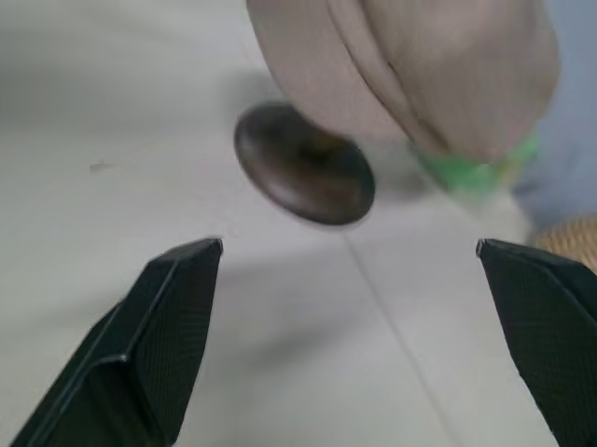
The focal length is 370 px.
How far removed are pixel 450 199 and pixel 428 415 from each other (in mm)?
264

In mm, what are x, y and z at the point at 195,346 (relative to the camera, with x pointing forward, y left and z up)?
(82, 22, -28)

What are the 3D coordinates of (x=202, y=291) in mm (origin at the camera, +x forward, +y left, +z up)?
(87, 21, -16)

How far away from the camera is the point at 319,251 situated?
0.952 feet

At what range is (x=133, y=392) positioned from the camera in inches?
2.36

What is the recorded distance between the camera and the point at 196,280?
0.270 ft

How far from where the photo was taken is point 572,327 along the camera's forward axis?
0.067m

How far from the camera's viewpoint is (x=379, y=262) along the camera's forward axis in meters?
0.316

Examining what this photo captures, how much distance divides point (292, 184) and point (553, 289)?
23.8 centimetres

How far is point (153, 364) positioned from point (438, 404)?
0.846 ft

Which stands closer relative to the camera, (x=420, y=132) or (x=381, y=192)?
(x=420, y=132)

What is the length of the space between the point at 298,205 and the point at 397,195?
0.463 ft

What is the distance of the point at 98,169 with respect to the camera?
241mm

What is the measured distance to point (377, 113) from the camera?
221 mm

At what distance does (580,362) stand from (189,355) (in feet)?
0.244

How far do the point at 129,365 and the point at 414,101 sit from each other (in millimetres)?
196

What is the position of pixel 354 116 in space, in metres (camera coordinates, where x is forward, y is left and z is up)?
(0.223, -0.037, 0.065)

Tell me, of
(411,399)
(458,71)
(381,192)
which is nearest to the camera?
(458,71)

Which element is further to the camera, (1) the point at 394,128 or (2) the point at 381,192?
(2) the point at 381,192

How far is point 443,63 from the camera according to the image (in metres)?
0.188

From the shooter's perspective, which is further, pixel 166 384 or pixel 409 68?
pixel 409 68

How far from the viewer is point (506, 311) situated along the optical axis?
9.0cm

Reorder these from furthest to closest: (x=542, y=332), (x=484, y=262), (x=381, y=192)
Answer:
1. (x=381, y=192)
2. (x=484, y=262)
3. (x=542, y=332)
